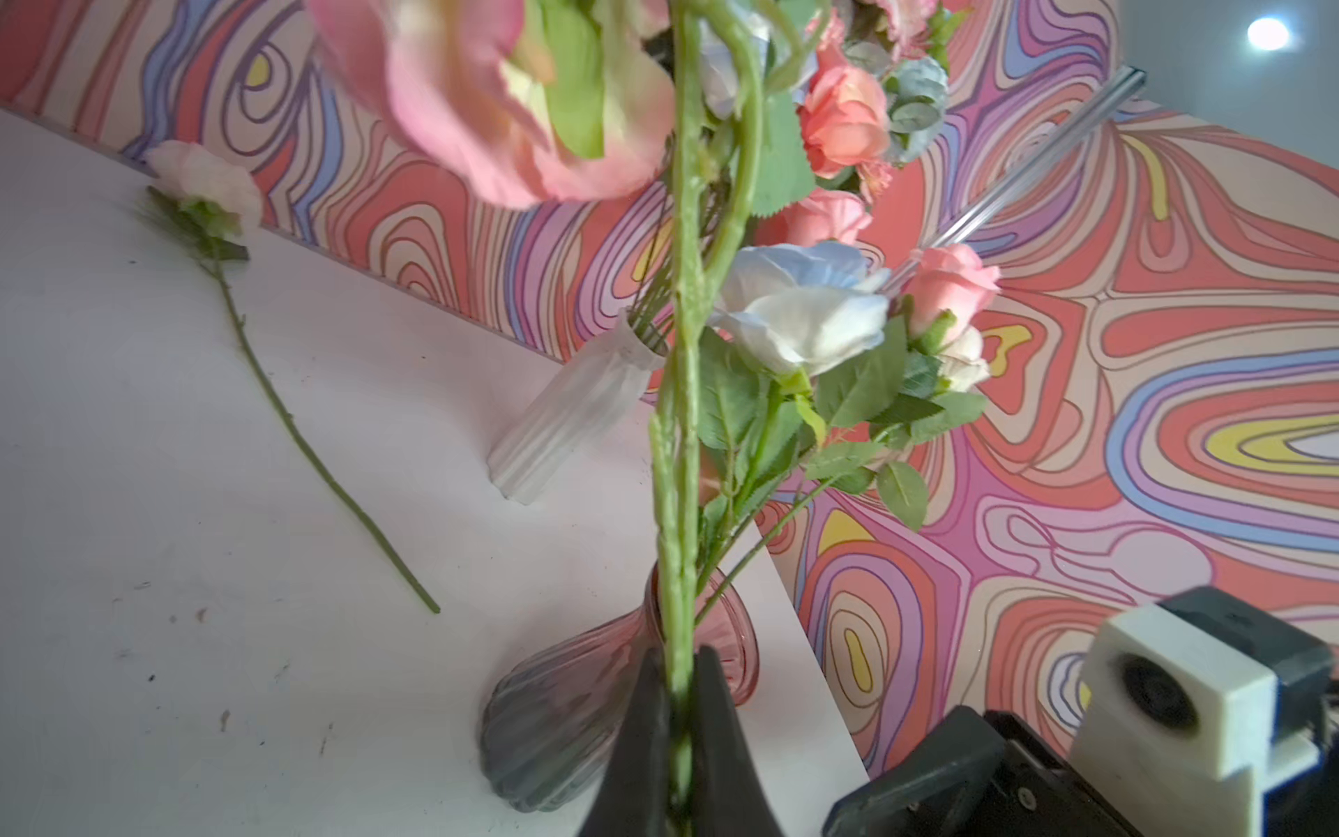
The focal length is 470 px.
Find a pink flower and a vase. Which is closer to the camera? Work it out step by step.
Pink flower: at (830, 216), depth ≈ 28.6 cm
Vase: at (597, 388), depth ≈ 46.3 cm
Depths: 28.6 < 46.3
Closer to the camera: pink flower
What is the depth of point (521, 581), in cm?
48.3
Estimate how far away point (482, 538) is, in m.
0.48
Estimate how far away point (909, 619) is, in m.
0.79
